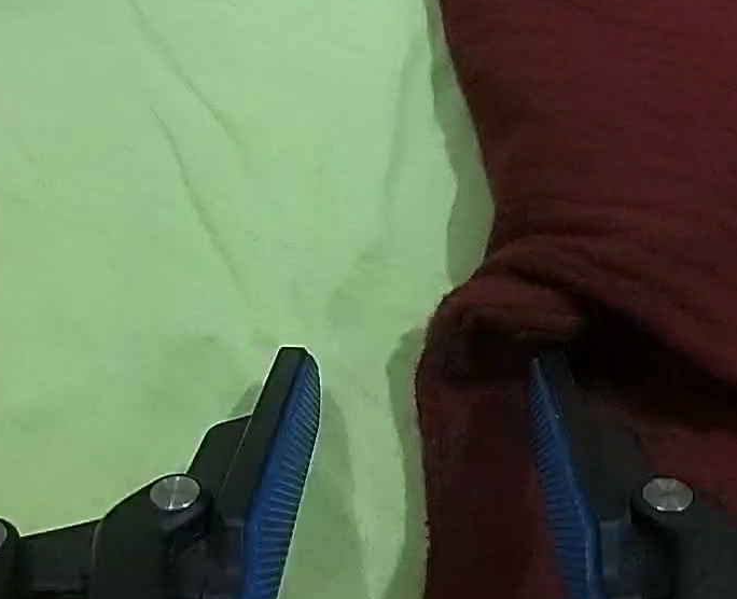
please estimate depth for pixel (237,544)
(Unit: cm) 7.8 cm
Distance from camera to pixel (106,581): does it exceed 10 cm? nope
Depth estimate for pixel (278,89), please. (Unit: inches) 6.8 in
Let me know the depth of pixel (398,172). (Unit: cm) 16.8 cm
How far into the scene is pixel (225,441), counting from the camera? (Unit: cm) 9.8 cm
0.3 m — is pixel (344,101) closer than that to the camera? yep
